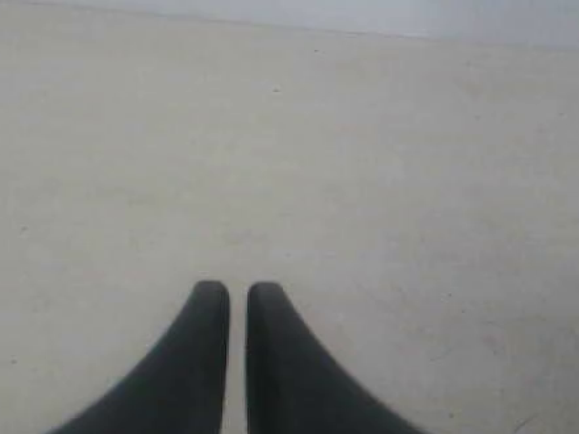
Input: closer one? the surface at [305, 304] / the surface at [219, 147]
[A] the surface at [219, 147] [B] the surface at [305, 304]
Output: B
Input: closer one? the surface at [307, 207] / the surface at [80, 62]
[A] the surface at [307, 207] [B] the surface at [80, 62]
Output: A
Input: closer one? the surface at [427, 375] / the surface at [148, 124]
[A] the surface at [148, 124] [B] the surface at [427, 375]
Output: B
